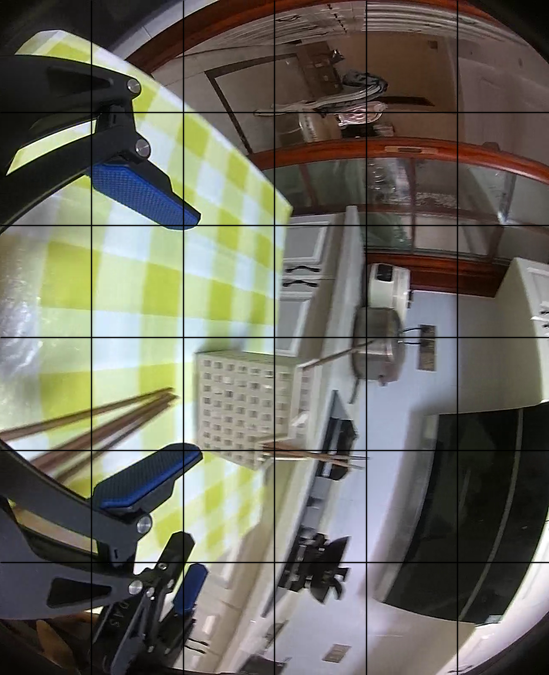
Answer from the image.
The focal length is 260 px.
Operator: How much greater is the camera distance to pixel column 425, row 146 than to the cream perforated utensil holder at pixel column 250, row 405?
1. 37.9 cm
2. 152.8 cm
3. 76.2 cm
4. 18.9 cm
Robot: 1
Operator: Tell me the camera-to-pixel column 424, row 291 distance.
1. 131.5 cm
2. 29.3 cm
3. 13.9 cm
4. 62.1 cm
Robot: 1
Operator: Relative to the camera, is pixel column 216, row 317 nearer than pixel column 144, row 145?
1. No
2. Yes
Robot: 1
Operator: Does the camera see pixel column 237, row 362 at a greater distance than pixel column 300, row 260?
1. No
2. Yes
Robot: 1
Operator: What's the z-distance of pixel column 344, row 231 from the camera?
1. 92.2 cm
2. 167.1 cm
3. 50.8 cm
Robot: 1
